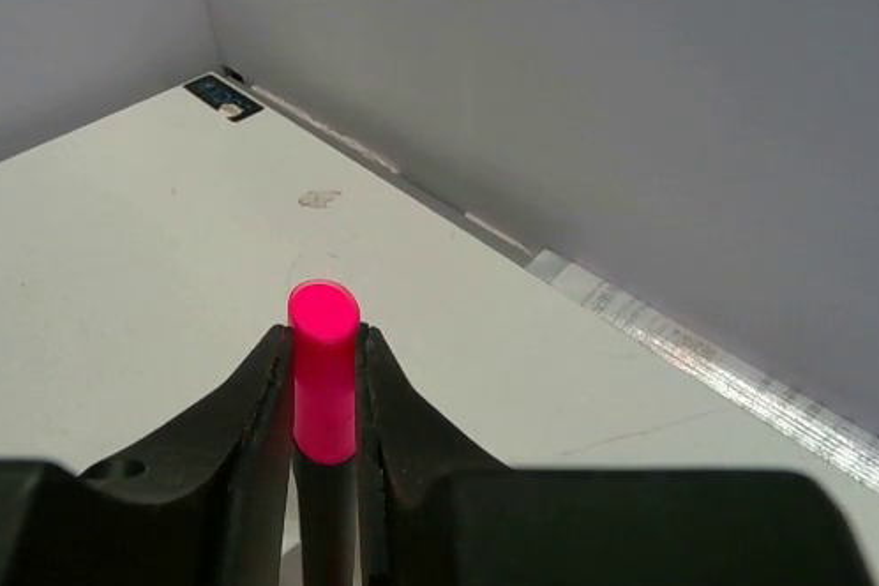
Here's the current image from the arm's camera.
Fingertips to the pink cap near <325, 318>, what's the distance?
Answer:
0.01m
